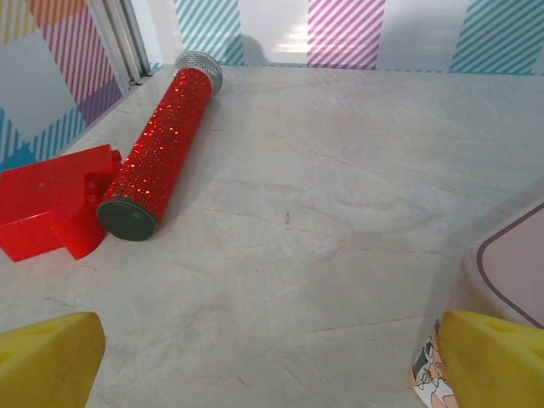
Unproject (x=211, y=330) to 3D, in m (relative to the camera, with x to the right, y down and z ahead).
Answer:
(-0.029, 0.066, 0.175)

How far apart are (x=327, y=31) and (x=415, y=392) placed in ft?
1.28

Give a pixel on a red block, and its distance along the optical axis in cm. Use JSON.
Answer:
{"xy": [51, 200], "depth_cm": 21.0}

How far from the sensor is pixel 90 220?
0.694ft

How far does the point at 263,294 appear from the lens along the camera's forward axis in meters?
0.19

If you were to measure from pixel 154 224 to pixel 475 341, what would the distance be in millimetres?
180

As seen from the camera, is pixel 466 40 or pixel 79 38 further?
pixel 79 38

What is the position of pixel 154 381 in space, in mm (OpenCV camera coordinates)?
(-54, 84, 158)

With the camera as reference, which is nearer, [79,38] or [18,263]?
[18,263]

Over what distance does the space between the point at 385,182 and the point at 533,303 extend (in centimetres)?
17.3

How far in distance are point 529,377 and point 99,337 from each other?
10.1cm

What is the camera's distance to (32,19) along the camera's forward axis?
0.34 meters

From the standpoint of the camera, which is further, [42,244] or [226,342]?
[42,244]

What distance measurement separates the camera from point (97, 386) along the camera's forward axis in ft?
0.52

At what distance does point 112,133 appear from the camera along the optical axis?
1.080 ft

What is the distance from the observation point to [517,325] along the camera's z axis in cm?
8.0

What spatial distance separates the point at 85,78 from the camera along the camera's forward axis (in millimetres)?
421

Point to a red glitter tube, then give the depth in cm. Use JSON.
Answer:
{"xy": [162, 149], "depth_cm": 24.0}

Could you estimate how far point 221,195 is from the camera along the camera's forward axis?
25.1cm
